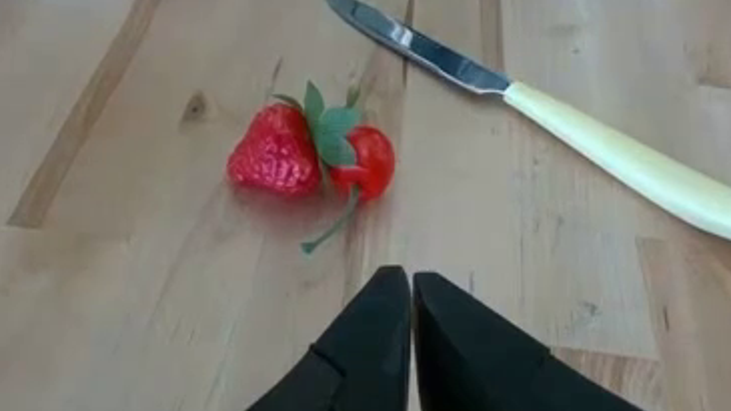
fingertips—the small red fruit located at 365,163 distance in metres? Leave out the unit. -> 0.118
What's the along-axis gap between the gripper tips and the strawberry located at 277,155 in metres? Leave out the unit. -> 0.114
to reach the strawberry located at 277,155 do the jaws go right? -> nope
